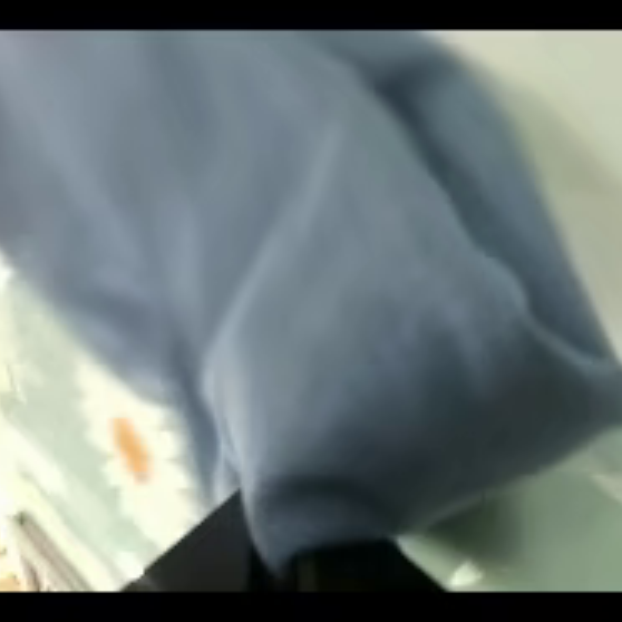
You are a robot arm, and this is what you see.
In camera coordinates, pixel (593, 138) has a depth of 5.9 inches.
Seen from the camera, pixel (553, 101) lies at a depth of 6.0 inches.
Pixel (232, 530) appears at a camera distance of 6.1 inches.
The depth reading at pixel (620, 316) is 6.1 inches.
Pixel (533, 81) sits 6.1 inches from the camera.
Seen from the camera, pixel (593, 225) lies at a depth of 6.1 inches.
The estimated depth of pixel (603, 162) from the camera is 5.9 inches.
